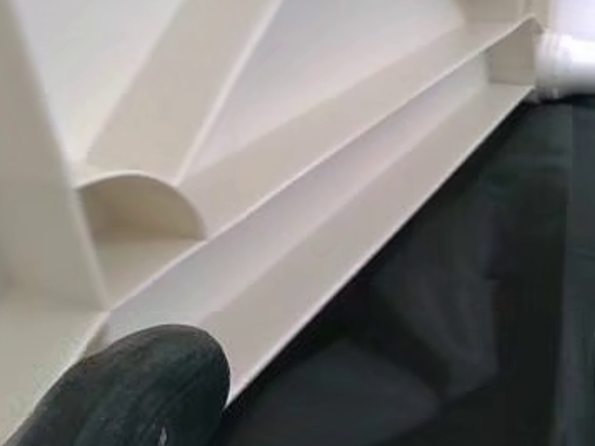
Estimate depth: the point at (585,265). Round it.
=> Roughly 30 cm
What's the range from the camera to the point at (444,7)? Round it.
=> Roughly 40 cm
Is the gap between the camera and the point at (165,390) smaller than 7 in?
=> Yes
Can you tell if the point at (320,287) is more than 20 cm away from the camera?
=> Yes
